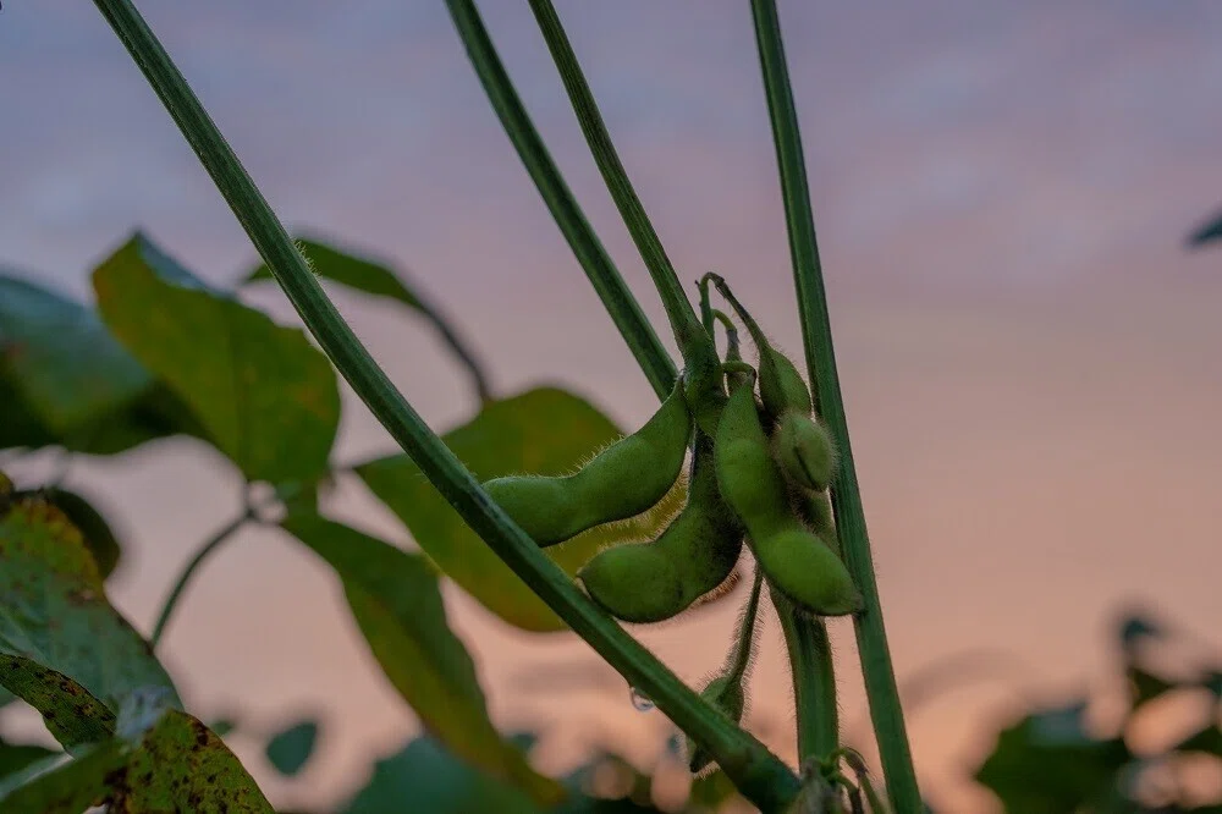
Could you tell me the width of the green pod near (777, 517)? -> 0.010 metres.
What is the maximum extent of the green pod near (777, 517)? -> 0.044 metres.
